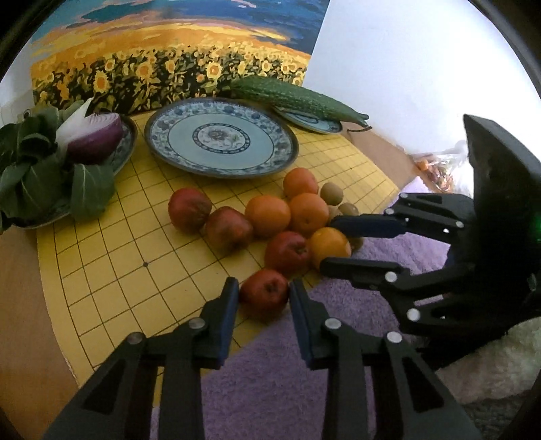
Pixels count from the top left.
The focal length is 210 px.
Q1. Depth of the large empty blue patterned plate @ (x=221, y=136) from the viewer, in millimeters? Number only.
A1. 221

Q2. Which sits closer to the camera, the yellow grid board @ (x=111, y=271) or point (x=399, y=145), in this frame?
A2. yellow grid board @ (x=111, y=271)

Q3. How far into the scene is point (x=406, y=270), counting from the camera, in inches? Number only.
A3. 4.1

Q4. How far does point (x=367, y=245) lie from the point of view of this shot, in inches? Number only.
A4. 7.4

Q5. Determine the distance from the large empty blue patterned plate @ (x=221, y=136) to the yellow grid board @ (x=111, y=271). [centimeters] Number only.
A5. 18.3

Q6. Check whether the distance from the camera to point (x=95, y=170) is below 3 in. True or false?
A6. False

